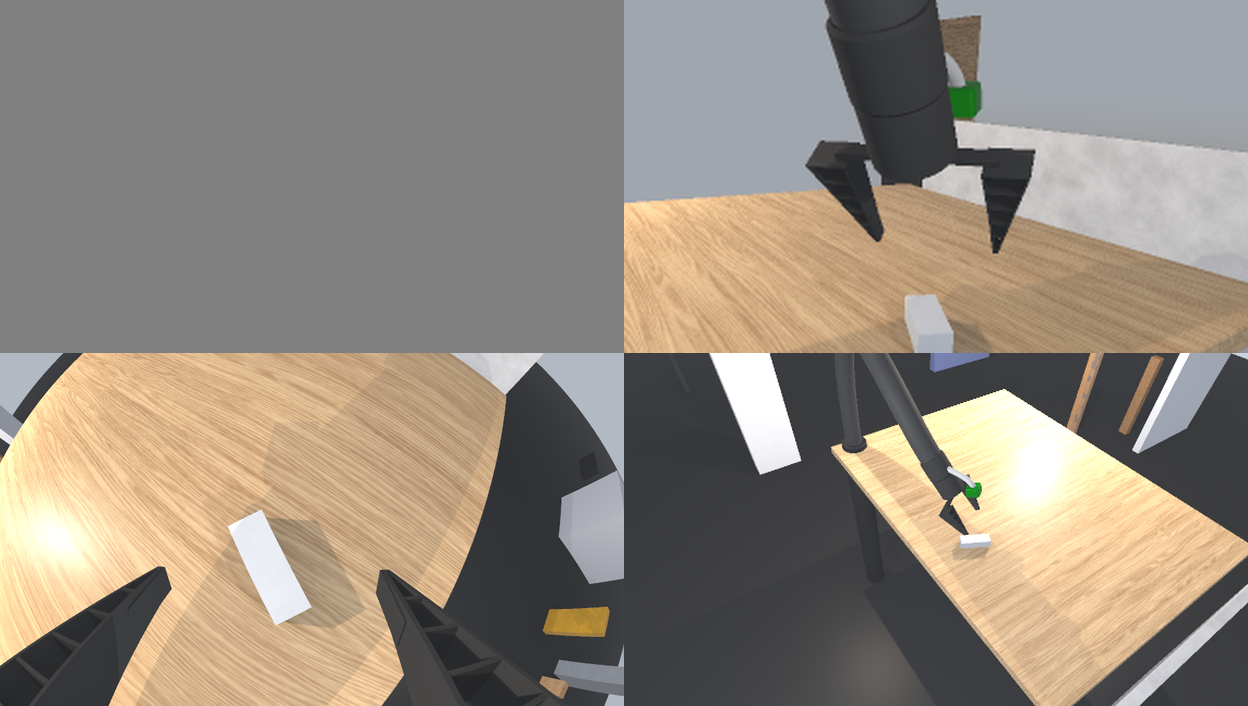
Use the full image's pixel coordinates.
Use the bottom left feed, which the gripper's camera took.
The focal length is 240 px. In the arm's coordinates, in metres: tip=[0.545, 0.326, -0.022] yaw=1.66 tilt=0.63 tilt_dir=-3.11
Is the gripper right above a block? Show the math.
Block: pixel (269, 568)
Spot straight below the gripper: (277, 584)
Gap right in the image ≈ -0.007 m
Gap up in the image ≈ 0.013 m
Image right, in the arm's axes = (cos(yaw), sin(yaw)) = (cos(1.66), sin(1.66)) = (-0.089, 0.996)
Image up, in the arm's axes = (-sin(yaw), cos(yaw)) = (-0.996, -0.089)
Move = gap right × image right + gap up × image up = -0.007 × (-0.089, 0.996) + 0.013 × (-0.996, -0.089) = (-0.012, -0.008) m
Target = tip + move = (0.545, 0.326) + (-0.012, -0.008) = (0.533, 0.318) m
Length of the move = √((-0.012)² + (-0.008)²) = 0.014 m
Lined up (within 0.02 m)? 0.014 < 0.02, so yes
